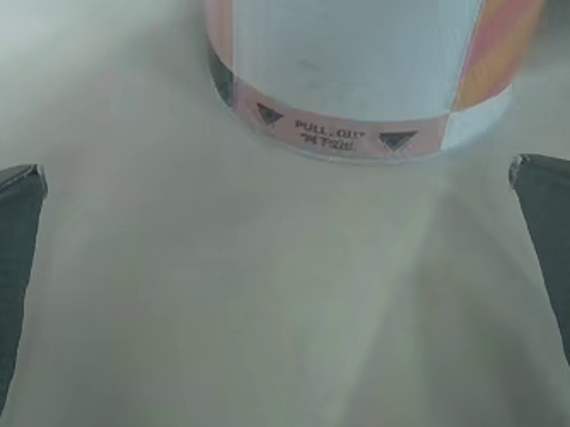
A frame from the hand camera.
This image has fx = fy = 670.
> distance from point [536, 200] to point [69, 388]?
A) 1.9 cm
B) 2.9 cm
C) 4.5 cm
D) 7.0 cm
D)
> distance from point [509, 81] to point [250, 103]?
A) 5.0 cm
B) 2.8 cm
A)
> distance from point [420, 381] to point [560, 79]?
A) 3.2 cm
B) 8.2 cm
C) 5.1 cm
B)
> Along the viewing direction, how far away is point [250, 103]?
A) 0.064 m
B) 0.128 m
B)
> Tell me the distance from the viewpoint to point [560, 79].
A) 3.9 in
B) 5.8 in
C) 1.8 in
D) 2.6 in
B)
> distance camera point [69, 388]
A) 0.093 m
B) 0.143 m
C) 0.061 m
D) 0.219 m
A)
